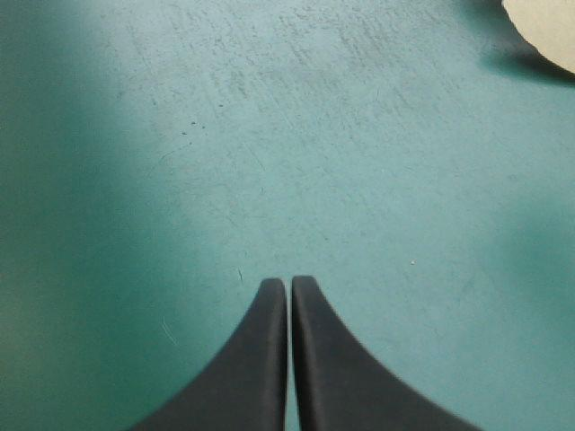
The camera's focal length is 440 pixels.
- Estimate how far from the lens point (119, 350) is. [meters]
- 0.266 meters
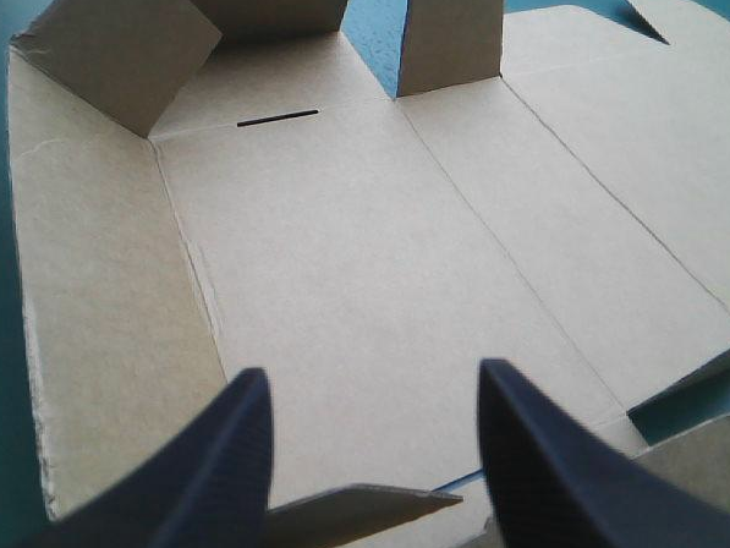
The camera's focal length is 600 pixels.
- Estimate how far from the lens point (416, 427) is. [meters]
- 0.293 meters
